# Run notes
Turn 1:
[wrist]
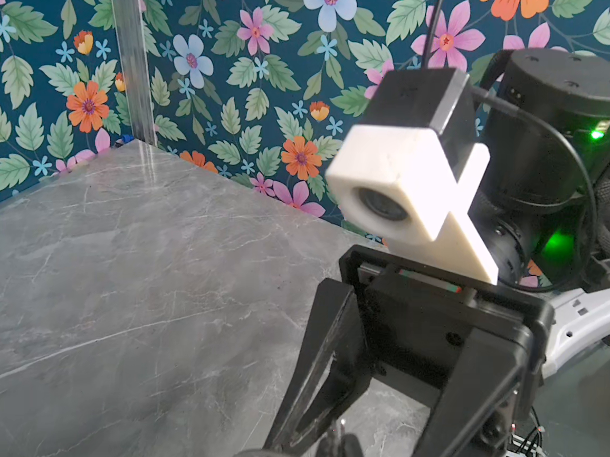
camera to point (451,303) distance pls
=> 0.142 m
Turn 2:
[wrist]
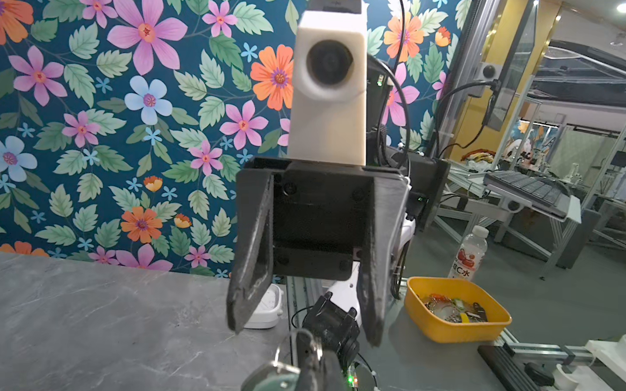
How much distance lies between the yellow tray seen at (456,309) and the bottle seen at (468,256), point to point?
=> 0.166 m
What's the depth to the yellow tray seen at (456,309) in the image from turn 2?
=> 0.738 m
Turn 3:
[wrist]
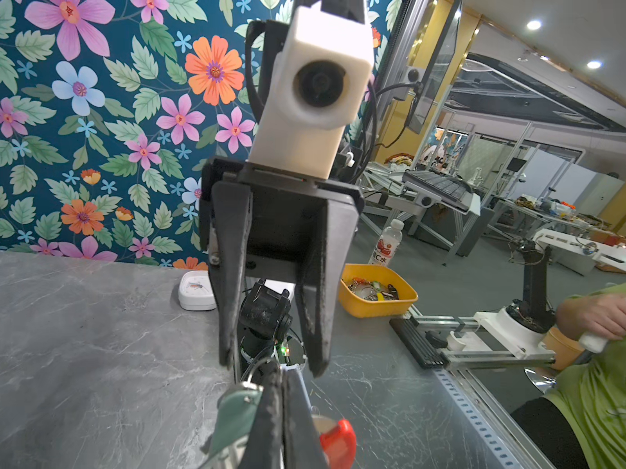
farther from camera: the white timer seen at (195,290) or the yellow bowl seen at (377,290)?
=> The yellow bowl
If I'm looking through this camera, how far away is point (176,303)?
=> 0.547 m
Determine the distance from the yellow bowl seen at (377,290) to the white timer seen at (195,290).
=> 0.537 m
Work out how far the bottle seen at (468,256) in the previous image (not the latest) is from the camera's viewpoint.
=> 0.826 m
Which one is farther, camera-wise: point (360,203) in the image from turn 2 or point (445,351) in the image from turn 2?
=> Point (445,351) in the image from turn 2
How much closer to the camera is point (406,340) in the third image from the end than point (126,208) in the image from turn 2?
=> 0.519 m
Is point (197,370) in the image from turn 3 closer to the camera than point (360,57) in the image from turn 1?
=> Yes
